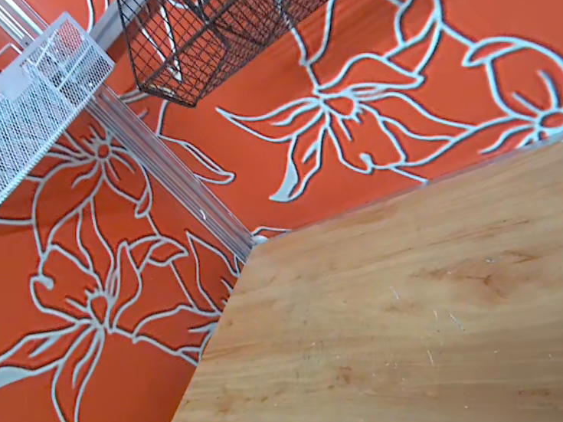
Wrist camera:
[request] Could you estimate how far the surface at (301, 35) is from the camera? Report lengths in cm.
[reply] 60.8 cm
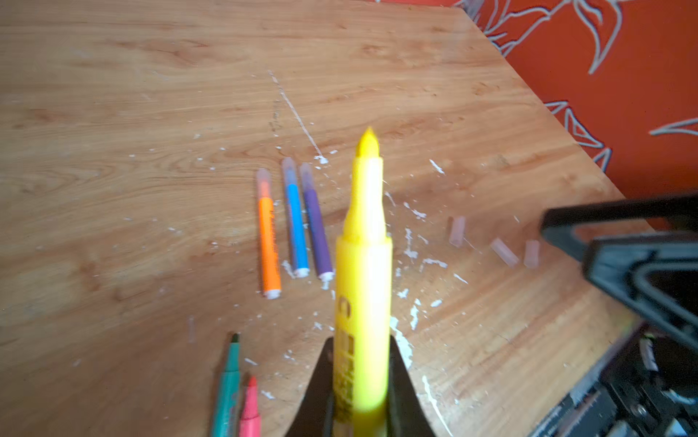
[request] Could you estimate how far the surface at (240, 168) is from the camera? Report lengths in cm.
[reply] 28.8 cm
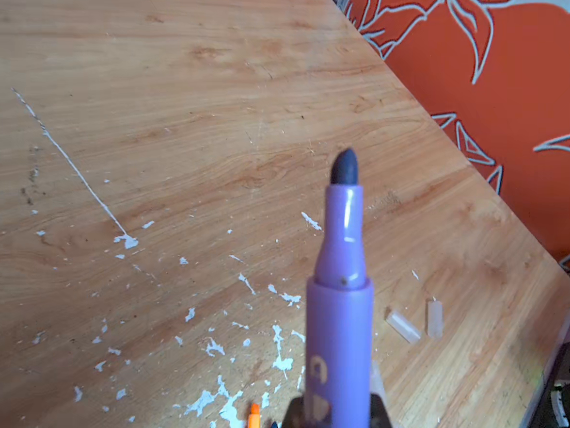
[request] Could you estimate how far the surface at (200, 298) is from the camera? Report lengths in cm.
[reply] 28.2 cm
